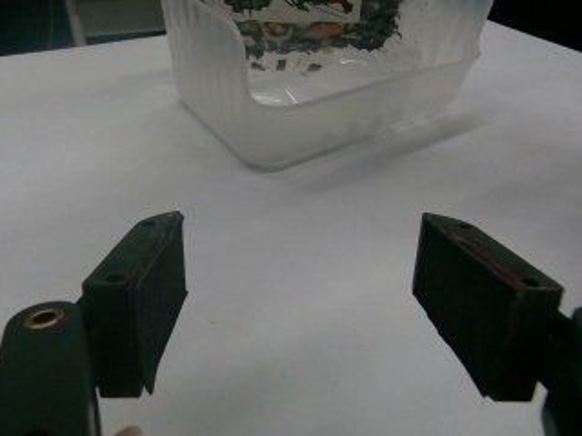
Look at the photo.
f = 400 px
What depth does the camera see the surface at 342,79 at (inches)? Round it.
The surface at 342,79 sits about 14 in away.
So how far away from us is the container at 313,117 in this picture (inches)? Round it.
Roughly 10 in from the viewpoint.
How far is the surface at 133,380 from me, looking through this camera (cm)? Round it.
I'd estimate 7 cm.
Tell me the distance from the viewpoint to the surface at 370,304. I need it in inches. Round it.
Roughly 8 in.
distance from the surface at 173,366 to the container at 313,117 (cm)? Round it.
Just about 16 cm.
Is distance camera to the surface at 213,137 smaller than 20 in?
yes
